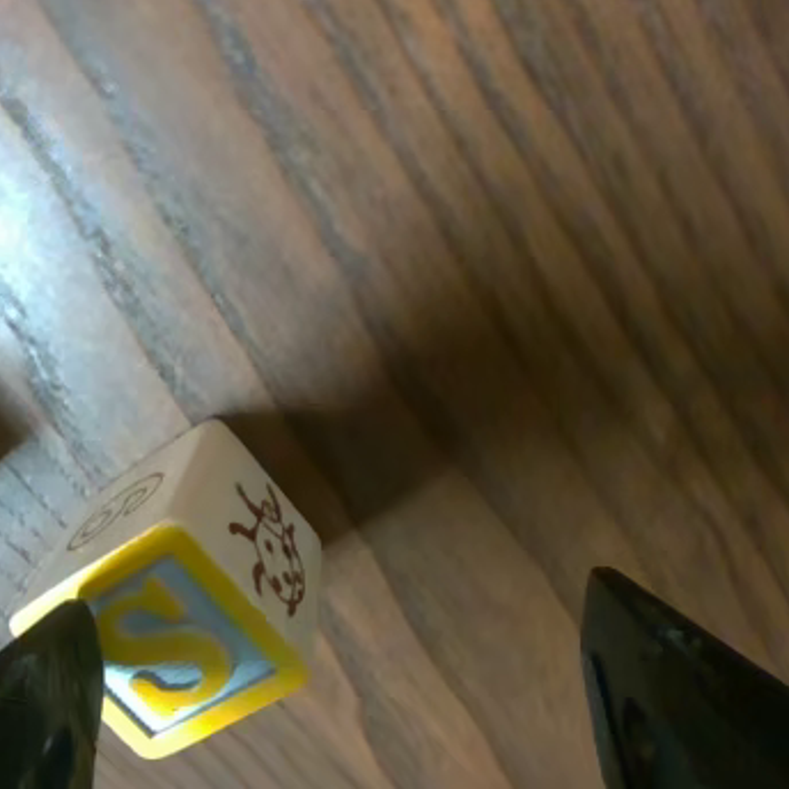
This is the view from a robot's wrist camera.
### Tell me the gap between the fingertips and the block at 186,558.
2cm

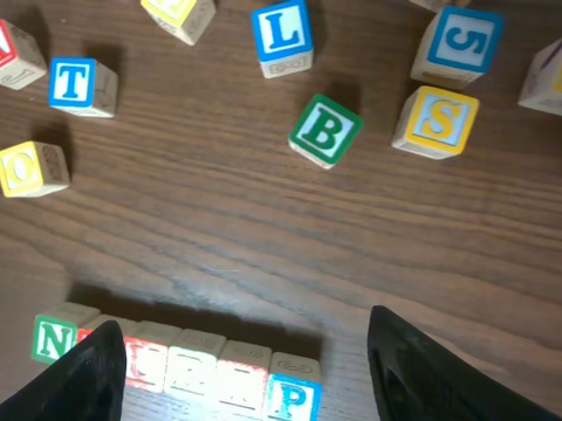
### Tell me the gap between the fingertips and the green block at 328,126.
15cm

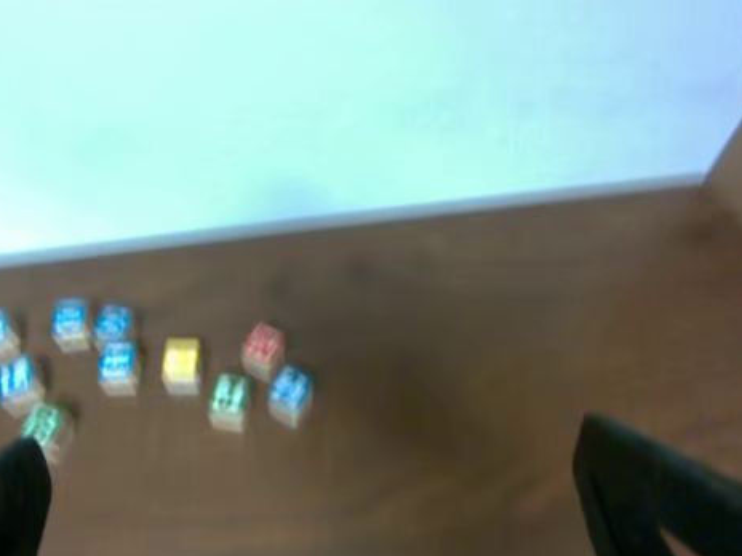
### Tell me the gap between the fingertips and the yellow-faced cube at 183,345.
42cm

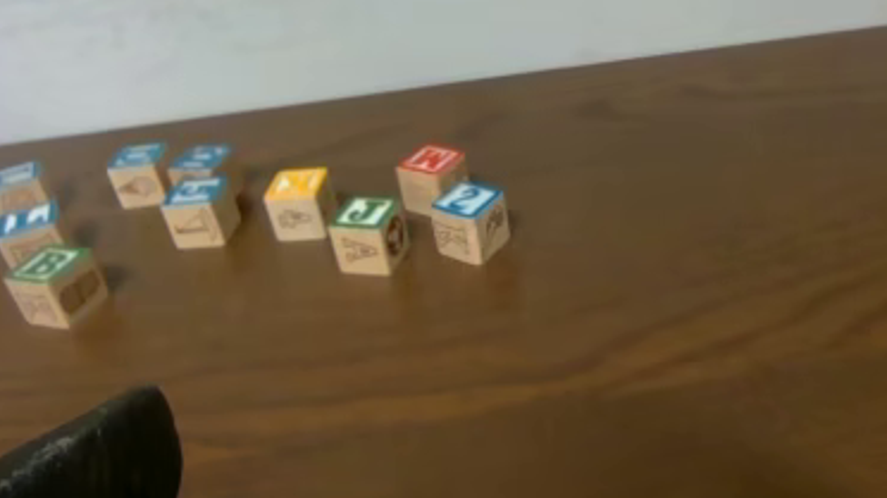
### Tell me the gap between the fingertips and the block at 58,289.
38cm

